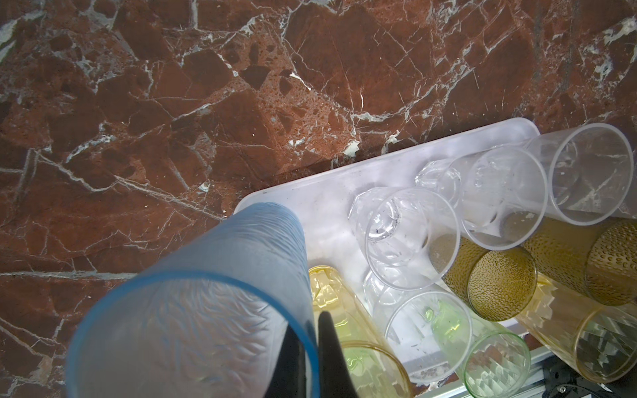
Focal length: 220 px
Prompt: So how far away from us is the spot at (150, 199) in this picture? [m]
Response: 0.247

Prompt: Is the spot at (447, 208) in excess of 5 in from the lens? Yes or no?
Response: yes

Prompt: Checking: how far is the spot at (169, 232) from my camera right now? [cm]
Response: 25.3

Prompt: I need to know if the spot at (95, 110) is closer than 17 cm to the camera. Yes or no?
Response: no

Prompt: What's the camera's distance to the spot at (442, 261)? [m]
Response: 0.199

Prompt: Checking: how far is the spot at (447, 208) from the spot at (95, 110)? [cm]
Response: 35.5

